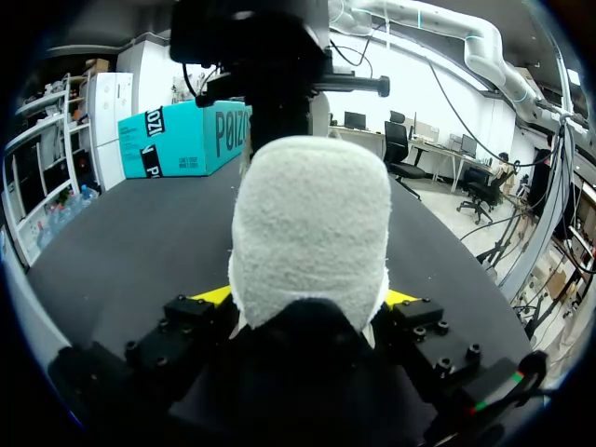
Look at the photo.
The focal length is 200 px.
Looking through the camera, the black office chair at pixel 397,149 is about 2092 millimeters away.
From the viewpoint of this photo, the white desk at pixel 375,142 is 2948 millimeters away.
